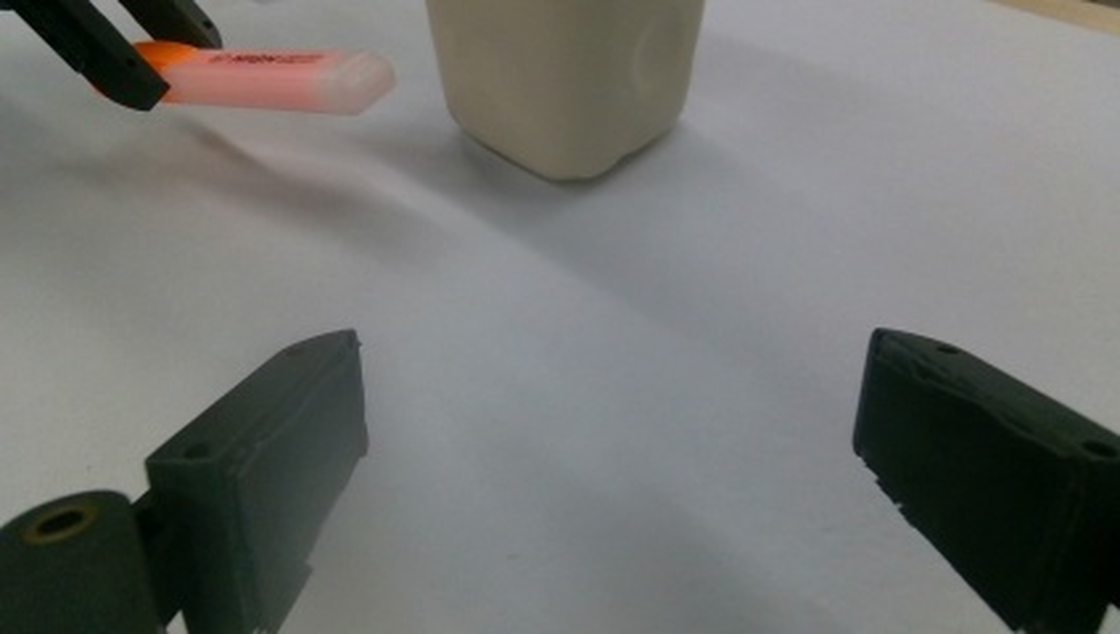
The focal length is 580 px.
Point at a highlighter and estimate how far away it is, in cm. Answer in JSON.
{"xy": [331, 83], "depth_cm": 17.7}
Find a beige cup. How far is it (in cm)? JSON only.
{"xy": [566, 72], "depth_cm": 17.9}
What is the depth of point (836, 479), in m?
0.145
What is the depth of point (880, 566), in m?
0.131
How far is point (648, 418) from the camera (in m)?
0.157
